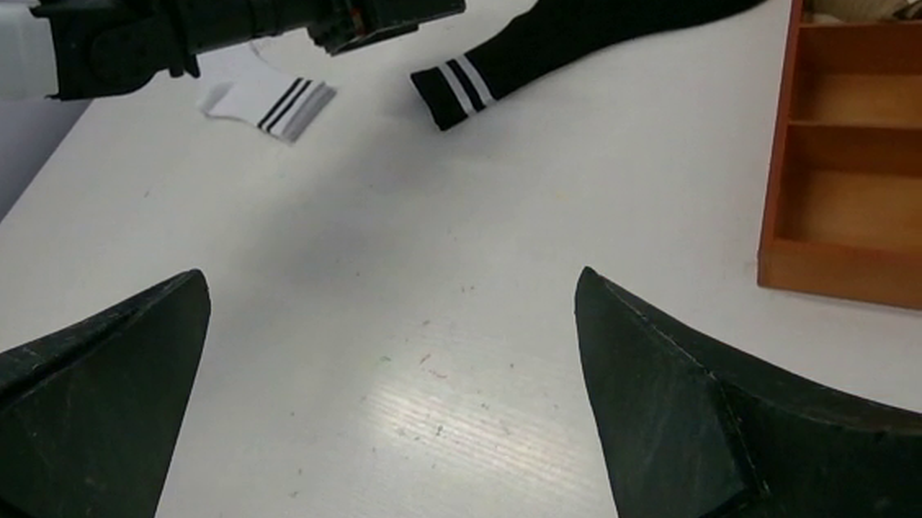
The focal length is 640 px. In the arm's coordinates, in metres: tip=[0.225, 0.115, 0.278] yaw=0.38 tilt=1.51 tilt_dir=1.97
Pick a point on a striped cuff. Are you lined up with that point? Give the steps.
Striped cuff: pixel (455, 89)
Where the gripper would land if lowered straight down: (606, 510)
Gap right in the image ≈ -0.071 m
Gap up in the image ≈ 0.351 m
Image right, in the arm's axes = (cos(yaw), sin(yaw)) = (cos(0.38), sin(0.38)) = (0.929, 0.371)
Image up, in the arm's axes = (-sin(yaw), cos(yaw)) = (-0.371, 0.929)
Move = gap right × image right + gap up × image up = -0.071 × (0.929, 0.371) + 0.351 × (-0.371, 0.929) = (-0.196, 0.300) m
New position = tip + move = (0.225, 0.115) + (-0.196, 0.300) = (0.029, 0.415) m
Distance to move = √((-0.196)² + 0.300²) = 0.358 m
Lined up (within 0.02 m)? 0.358 ≥ 0.02, so no
